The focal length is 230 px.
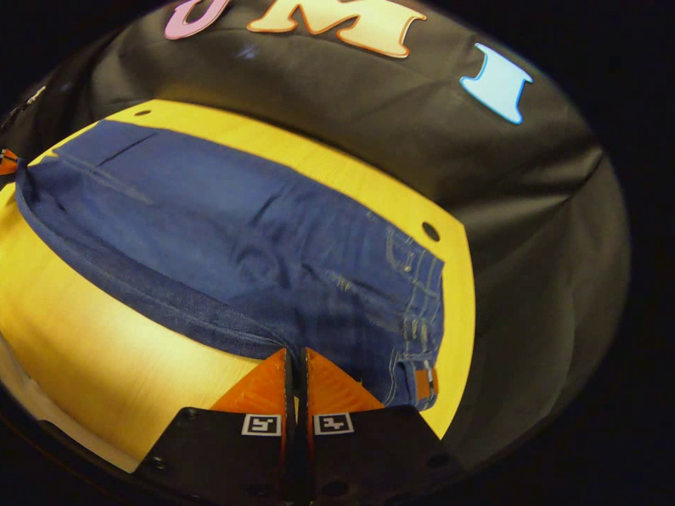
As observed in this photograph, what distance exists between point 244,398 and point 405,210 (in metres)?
0.48

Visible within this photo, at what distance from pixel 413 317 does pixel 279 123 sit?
52.7cm

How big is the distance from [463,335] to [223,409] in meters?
0.43

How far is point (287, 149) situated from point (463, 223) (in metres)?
0.49

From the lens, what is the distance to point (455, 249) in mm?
486

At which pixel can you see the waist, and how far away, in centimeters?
[425,316], 32.8 centimeters

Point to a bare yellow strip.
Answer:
(111, 351)

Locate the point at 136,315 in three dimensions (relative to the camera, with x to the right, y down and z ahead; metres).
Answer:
(-0.206, 0.075, 0.155)

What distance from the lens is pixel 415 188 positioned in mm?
509

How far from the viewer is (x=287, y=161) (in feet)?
1.32

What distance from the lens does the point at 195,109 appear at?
387 millimetres

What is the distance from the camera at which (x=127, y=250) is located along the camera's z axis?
169mm

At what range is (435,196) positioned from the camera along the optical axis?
50.8 cm

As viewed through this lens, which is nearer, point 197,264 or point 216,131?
point 197,264

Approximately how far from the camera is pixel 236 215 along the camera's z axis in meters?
0.27

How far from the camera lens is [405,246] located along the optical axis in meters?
0.39

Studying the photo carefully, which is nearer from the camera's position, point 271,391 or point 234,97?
point 271,391

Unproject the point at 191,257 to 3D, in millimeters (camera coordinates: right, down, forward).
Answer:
(-156, 5, 206)

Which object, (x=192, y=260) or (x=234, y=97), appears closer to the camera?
(x=192, y=260)

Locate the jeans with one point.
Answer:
(238,245)
